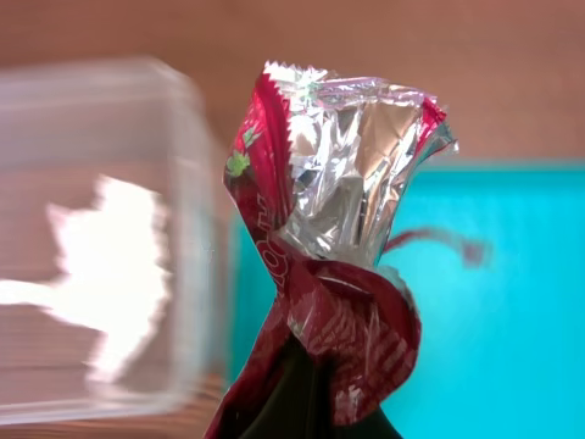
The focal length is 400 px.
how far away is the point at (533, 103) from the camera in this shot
290 millimetres
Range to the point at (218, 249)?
287 millimetres
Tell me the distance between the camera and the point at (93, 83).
234 millimetres
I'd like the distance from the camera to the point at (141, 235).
318 millimetres
